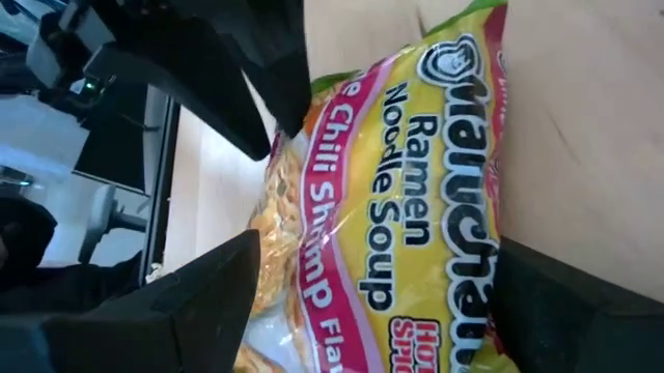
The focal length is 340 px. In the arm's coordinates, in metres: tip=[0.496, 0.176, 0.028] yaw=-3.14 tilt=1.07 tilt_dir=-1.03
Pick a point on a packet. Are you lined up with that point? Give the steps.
Packet: at (406, 207)
Spot straight below the gripper: (363, 243)
Error right in the picture ≈ 0.024 m
Error up in the picture ≈ 0.000 m
Picture right, in the arm's axes = (cos(yaw), sin(yaw)) = (cos(-3.14), sin(-3.14)) = (-1.000, -0.002)
Picture up, in the arm's axes = (-sin(yaw), cos(yaw)) = (0.002, -1.000)
Move = error right × picture right + error up × picture up = 0.024 × (-1.000, -0.002) + 0.000 × (0.002, -1.000) = (-0.024, 0.000) m
Target = tip + move = (0.496, 0.176) + (-0.024, 0.000) = (0.472, 0.176) m
Distance to move = √((-0.024)² + 0.000²) = 0.024 m
Lined up (within 0.02 m)? 0.024 ≥ 0.02, so no
